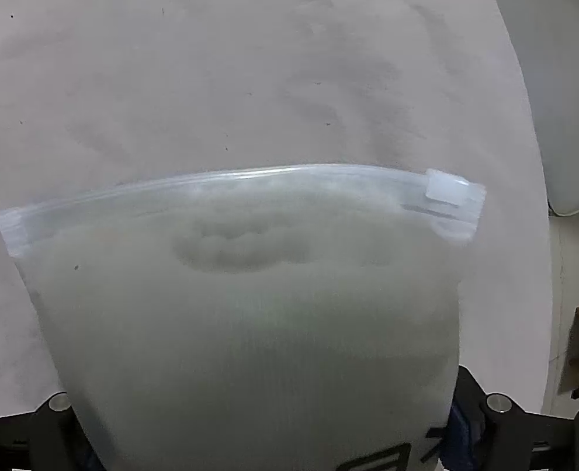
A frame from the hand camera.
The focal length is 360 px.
Give me the direct distance from the spot at (82, 387) to the spot at (264, 244). Measure in metres. 0.051 m.
Need depth of the spot at (527, 356) from the camera. Measure in metres. 0.125 m.
how far away is the spot at (264, 244) from the camera in this shot
Measure in metres. 0.076 m.
depth from camera for the spot at (82, 387)
Measure in metres. 0.062 m.
